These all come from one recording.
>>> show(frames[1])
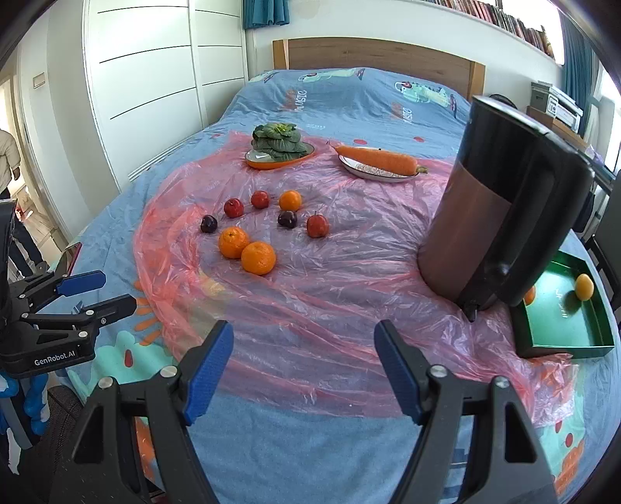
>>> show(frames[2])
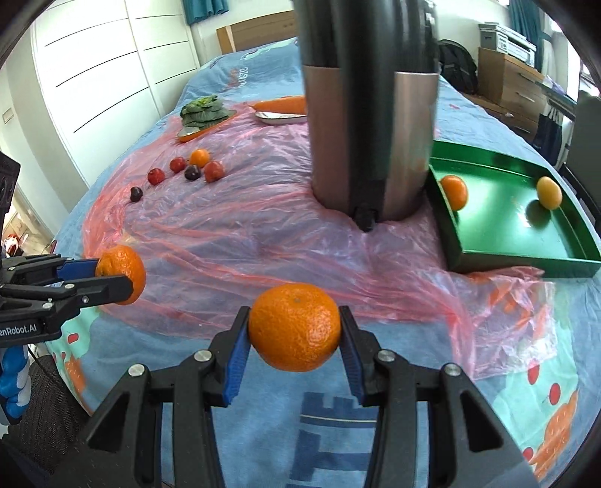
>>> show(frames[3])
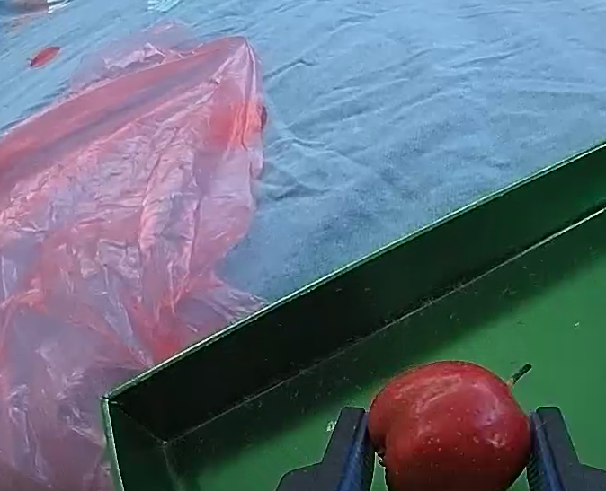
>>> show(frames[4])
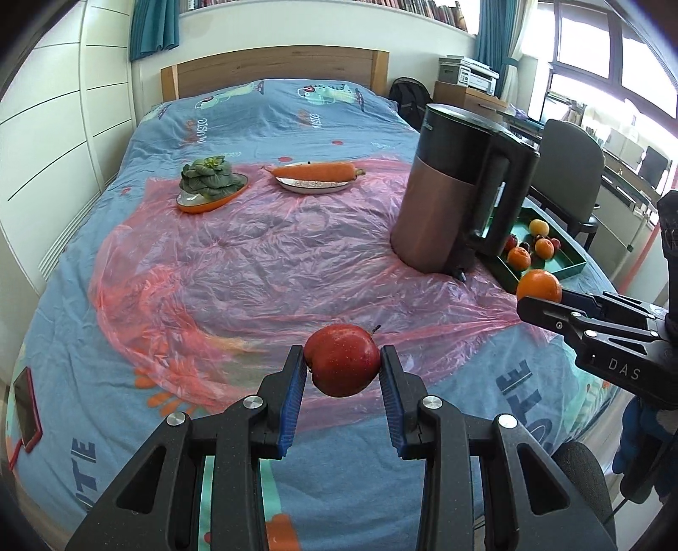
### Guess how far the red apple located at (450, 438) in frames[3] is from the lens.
96mm

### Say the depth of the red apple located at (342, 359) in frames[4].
102mm

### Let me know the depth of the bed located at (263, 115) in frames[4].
944mm

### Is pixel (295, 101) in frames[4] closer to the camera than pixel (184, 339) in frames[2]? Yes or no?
No

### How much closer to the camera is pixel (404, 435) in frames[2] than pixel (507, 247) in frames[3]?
138mm

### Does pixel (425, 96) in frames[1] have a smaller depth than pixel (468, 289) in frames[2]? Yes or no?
No

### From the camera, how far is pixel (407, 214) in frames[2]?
229mm

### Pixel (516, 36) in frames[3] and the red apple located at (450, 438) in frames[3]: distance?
273mm

